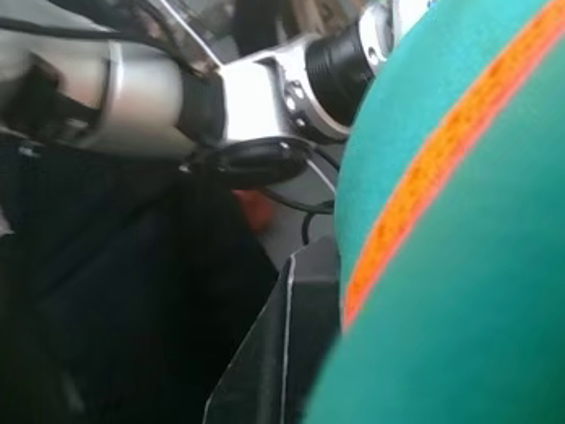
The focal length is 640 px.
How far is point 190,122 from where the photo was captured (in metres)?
0.373

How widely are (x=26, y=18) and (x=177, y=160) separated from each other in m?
0.122

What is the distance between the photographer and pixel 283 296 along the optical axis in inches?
3.09

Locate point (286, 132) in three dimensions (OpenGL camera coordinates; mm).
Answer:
(3, 47, -382)

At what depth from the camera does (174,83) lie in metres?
0.362

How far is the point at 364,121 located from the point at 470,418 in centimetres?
4.3

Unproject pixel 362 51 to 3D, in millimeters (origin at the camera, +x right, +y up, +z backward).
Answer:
(46, 91, -360)

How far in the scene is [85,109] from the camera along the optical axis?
330 mm

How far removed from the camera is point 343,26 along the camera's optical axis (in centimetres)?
37.8

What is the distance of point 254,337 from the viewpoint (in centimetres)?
7.7

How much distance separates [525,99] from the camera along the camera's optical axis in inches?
2.03

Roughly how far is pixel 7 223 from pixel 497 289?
0.230 m

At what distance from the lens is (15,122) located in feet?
1.017

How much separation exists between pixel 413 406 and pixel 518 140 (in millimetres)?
24

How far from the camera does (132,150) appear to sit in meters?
0.364

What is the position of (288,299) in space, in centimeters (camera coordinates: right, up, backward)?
(0.1, -1.1, -7.8)
